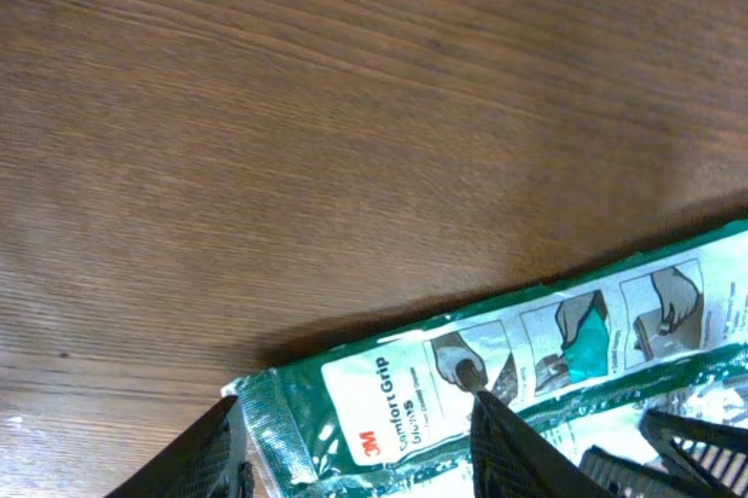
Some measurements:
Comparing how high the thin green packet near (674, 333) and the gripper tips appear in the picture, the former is higher.
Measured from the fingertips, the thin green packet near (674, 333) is 0.205 m away.
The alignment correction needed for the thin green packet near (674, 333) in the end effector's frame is 0.156 m to the right and 0.063 m down.
